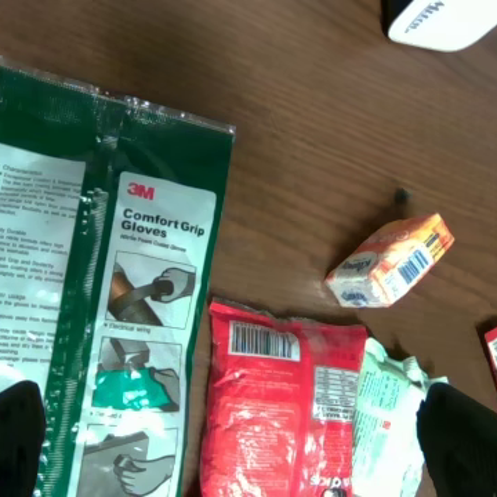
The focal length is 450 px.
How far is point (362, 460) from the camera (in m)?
0.288
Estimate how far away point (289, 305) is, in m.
0.308
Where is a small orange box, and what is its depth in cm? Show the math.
Location: (398, 254)
Edges: (343, 305), (439, 216)
Size in the image = sqrt((439 - 343)**2 + (305 - 216)**2) = 131 px
Real size ~ 8.6 cm
Depth = focal length * real size / size in the image = 450 * 8.6 / 131 = 29.5 cm
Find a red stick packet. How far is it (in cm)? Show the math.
Location: (275, 453)
Edges: (209, 399), (353, 408)
Size in the image = sqrt((353 - 209)**2 + (408 - 399)**2) = 144 px
Real size ~ 9.0 cm
Depth = focal length * real size / size in the image = 450 * 9.0 / 144 = 28.1 cm
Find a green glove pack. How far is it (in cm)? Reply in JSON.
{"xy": [97, 192], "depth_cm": 25.3}
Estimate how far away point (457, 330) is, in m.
0.363
